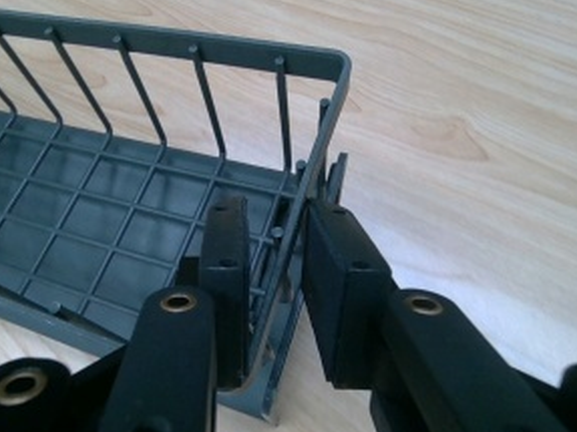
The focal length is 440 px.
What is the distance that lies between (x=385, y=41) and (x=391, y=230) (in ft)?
0.405

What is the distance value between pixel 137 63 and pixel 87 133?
71mm

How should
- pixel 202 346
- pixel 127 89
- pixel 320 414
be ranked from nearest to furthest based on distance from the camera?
pixel 202 346, pixel 320 414, pixel 127 89

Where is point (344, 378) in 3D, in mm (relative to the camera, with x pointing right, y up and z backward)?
(10, -30, -82)

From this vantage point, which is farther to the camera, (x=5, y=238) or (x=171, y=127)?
(x=171, y=127)

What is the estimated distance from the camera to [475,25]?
0.267 meters

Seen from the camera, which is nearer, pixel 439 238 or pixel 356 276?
pixel 356 276

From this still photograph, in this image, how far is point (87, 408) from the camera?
2.35 inches

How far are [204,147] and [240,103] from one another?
35mm

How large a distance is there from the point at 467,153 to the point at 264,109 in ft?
0.352

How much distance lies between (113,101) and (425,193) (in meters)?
0.185

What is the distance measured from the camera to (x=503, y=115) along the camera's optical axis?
0.236 m

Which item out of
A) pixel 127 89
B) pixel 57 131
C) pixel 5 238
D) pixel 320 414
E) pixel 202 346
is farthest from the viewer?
pixel 127 89

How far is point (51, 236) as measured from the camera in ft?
0.610

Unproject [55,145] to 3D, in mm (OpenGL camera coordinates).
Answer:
(-122, 37, -216)

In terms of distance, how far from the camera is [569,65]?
24.8 cm

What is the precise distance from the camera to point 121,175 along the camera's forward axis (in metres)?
0.208

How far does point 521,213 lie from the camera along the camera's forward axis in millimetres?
209

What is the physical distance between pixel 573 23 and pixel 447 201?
0.140 metres

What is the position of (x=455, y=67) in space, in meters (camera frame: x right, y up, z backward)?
(0.091, 0.082, -0.252)

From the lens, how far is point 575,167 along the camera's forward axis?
0.219 metres

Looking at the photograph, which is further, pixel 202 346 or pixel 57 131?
pixel 57 131

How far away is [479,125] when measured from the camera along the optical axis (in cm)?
23.3
